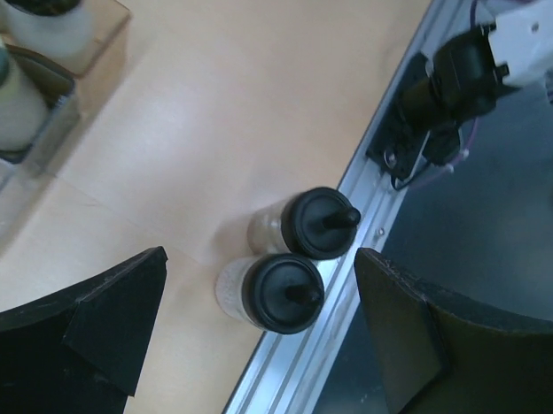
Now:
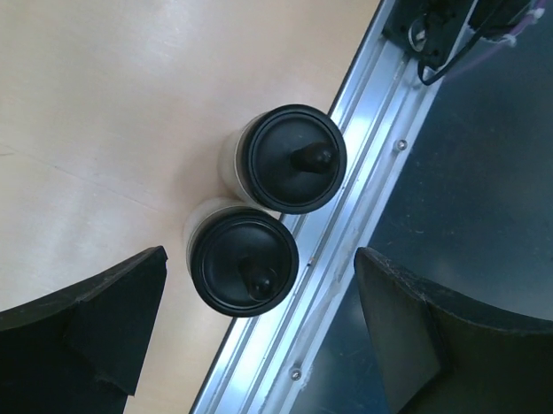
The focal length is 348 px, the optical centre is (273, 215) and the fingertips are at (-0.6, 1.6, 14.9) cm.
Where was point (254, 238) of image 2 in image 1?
[294, 273]
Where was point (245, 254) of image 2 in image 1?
[288, 283]
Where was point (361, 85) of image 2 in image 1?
[351, 186]
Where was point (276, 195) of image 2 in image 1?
[311, 243]
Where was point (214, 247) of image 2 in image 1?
[267, 277]
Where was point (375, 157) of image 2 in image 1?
[362, 238]
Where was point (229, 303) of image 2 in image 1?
[275, 322]
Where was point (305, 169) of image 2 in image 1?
[334, 227]
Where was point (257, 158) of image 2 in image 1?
[301, 218]
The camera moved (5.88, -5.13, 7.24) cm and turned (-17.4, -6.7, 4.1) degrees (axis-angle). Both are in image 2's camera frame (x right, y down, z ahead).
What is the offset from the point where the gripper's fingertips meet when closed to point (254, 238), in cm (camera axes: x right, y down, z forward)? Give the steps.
Same point in image 1: (294, 273)
Lens distortion: small
With the camera's turn undone = (294, 273) rotated by (17.4, 6.7, -4.1) degrees = (336, 163)
Shift in x = 336 - 254 = 82 px
Pixels from centre = 336 - 273 = 63 px
Depth = (focal length * move right - pixels from centre * move ahead) / shift = (348 * 5.88 - 63 * 7.24) / 82 = (2046.24 - 456.12) / 82 = 1590.12 / 82 = 19.4 cm
Right of the camera = (x - centre x) * depth / focal length = (254 - 273) * 19.4 / 348 = -1.1 cm
Down from the camera = (y - centre y) * depth / focal length = (238 - 215) * 19.4 / 348 = 1.3 cm
Offset = (right, down, depth) - fingertips = (-1.1, 1.3, 19.4) - (-0.6, 1.6, 14.9) = (-0.5, -0.3, 4.5) cm
If I closed now, would that point be between the fingertips? no
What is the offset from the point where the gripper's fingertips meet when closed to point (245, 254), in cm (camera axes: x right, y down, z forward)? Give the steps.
Same point in image 1: (288, 283)
Lens distortion: small
With the camera's turn undone = (288, 283) rotated by (17.4, 6.7, -4.1) degrees = (330, 174)
Shift in x = 330 - 245 = 85 px
Pixels from centre = 330 - 273 = 57 px
Depth = (focal length * move right - pixels from centre * move ahead) / shift = (348 * 5.88 - 57 * 7.24) / 85 = (2046.24 - 412.68) / 85 = 1633.56 / 85 = 19.2 cm
Right of the camera = (x - centre x) * depth / focal length = (245 - 273) * 19.2 / 348 = -1.5 cm
Down from the camera = (y - centre y) * depth / focal length = (254 - 215) * 19.2 / 348 = 2.2 cm
Offset = (right, down, depth) - fingertips = (-1.5, 2.2, 19.2) - (-0.6, 1.6, 14.9) = (-0.9, 0.6, 4.3) cm
If I closed now, would that point be between the fingertips? no
